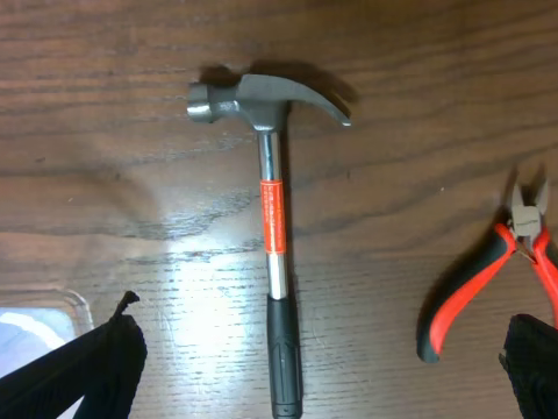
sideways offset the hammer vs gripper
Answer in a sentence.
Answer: The left/right gap between the gripper fingers and the hammer measures 1 in to the left.
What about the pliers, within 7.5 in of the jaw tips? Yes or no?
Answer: Yes
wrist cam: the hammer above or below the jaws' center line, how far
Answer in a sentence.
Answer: The end-effector-frame vertical offset from the gripper line to the hammer comes out to 2 in up.
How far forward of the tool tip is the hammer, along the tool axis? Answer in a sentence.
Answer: To be level with the hammer, the gripper must still advance 3 in.
